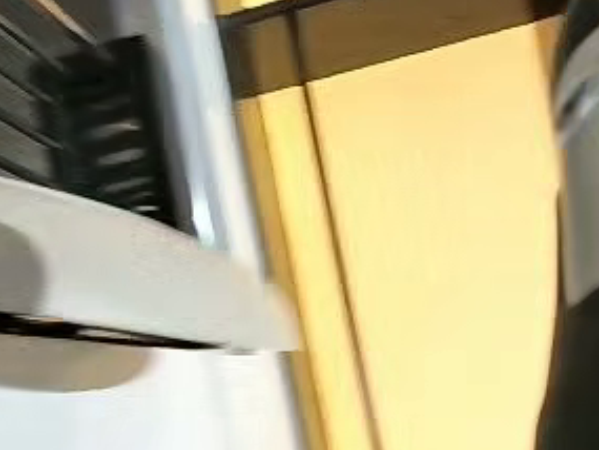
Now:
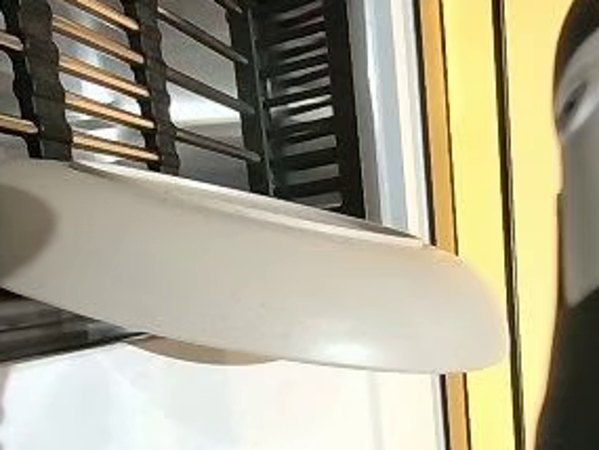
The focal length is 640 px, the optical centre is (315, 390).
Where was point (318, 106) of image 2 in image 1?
[136, 191]
